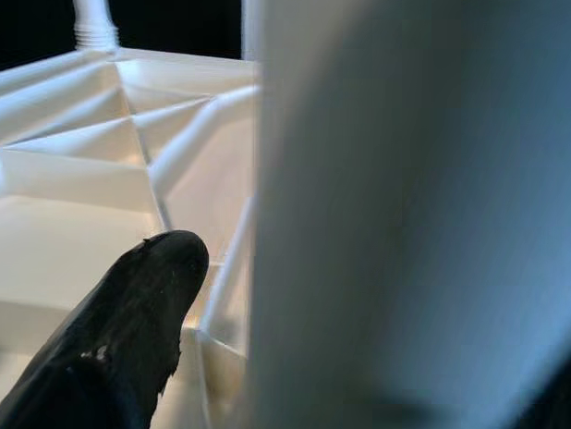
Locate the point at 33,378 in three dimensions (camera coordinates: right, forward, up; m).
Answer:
(-0.038, 0.057, -0.025)

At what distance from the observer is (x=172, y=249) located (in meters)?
0.084

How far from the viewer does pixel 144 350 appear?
0.065 m

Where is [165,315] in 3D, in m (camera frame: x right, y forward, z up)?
(-0.023, 0.073, -0.020)

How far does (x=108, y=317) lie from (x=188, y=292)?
0.069ft

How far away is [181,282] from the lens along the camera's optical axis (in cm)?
8.0

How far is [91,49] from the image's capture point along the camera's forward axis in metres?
0.466

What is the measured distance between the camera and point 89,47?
0.467m

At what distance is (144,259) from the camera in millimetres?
76

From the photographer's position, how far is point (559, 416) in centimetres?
5.4

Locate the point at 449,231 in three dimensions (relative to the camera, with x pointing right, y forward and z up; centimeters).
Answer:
(2.8, 6.4, -0.3)

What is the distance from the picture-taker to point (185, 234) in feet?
0.316

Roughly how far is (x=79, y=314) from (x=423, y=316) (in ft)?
0.190

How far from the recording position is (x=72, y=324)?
6.2 cm
